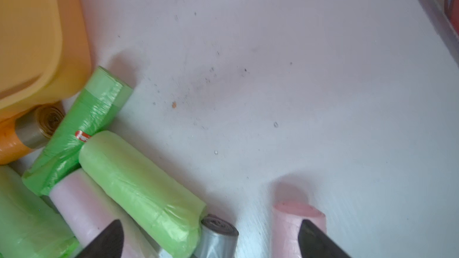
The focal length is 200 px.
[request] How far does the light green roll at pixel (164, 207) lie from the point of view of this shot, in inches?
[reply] About 7.9 inches
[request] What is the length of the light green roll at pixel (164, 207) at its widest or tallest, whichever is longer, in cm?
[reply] About 15.2 centimetres
